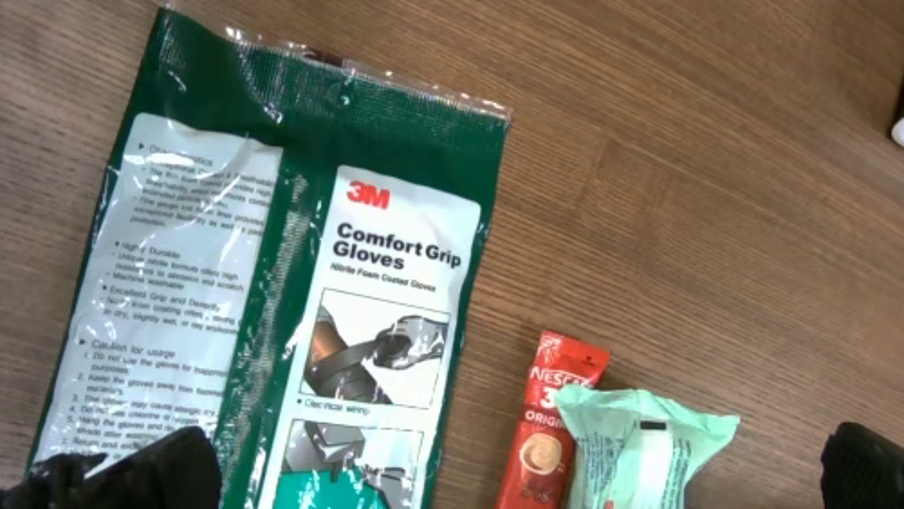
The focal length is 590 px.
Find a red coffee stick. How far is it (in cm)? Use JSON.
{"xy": [569, 360], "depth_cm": 25.2}
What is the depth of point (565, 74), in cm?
26.9
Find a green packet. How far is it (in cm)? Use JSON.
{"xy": [293, 217], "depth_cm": 21.2}
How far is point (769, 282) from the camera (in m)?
0.30
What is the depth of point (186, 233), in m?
0.20
